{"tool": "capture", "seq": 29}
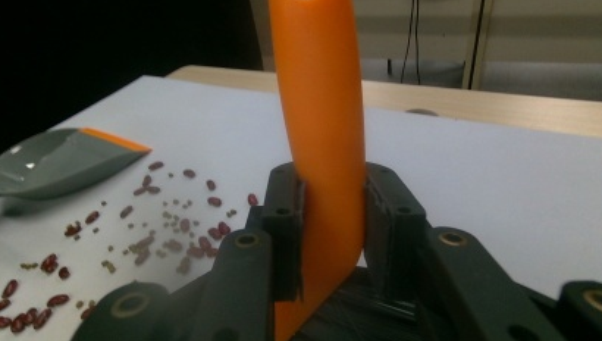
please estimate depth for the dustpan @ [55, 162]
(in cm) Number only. 43.3
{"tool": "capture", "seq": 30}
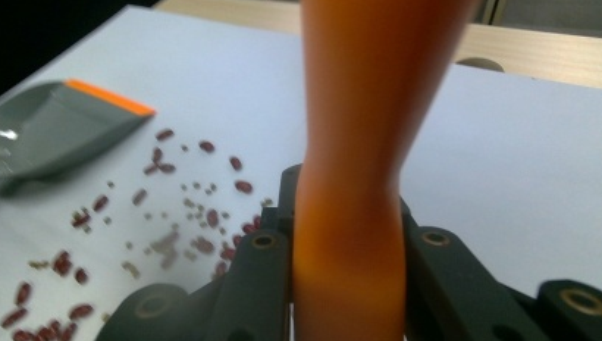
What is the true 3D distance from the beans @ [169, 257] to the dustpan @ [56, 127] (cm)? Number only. 25.3
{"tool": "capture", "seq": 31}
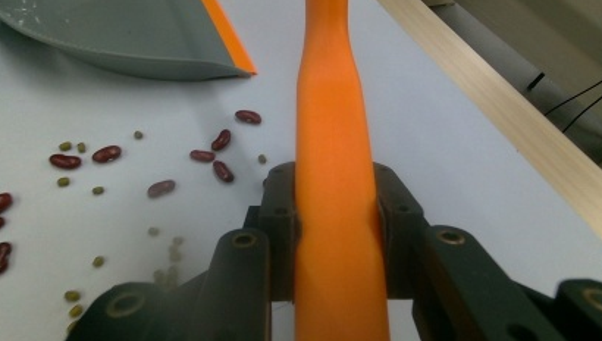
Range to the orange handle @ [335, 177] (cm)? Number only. 7.9
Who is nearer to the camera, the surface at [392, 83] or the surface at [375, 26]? surface at [392, 83]
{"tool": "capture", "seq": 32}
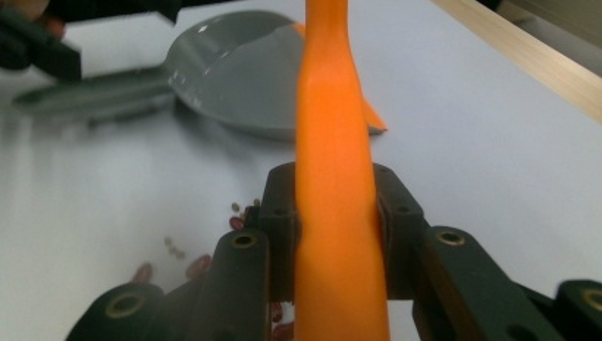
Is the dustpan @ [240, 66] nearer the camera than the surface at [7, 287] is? no
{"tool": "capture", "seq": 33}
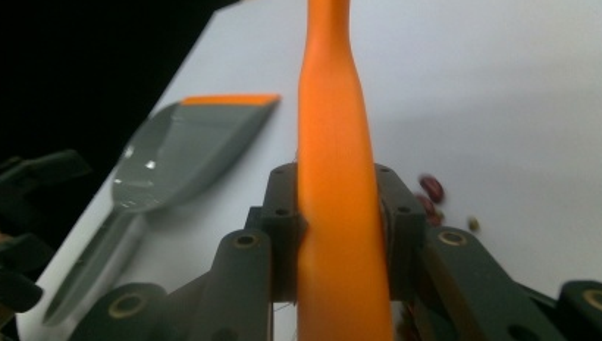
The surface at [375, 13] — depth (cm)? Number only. 26.5
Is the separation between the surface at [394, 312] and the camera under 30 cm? yes
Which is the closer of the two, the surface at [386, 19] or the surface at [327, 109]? surface at [327, 109]
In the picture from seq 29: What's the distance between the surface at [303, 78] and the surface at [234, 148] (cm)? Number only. 30.6
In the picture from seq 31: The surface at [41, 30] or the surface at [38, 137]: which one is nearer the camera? surface at [38, 137]
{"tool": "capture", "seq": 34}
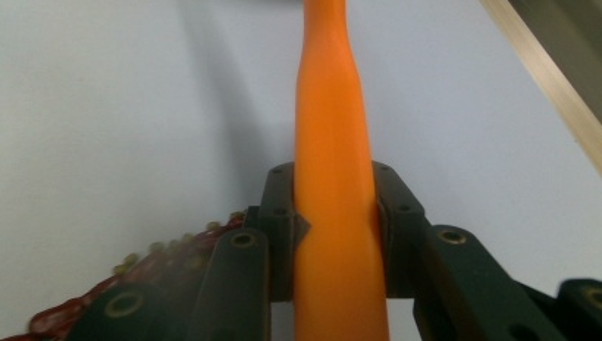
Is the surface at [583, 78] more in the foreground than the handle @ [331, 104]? no
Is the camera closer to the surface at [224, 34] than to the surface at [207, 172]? no
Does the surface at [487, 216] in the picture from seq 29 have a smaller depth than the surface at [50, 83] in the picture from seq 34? no
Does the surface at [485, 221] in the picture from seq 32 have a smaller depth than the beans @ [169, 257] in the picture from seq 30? yes
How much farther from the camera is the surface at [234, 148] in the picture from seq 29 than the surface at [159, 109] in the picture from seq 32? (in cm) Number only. 11.1
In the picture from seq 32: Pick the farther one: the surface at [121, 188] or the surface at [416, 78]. surface at [416, 78]
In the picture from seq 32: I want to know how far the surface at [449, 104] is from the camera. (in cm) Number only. 27.6
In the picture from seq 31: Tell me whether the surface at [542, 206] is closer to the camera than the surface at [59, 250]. no
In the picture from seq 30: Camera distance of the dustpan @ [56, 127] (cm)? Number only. 36.6
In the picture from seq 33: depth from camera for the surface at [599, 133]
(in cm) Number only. 13.4
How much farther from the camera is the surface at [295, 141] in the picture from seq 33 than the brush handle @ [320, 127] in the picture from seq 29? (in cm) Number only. 16.2
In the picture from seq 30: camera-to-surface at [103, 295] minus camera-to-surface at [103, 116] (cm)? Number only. -12.6
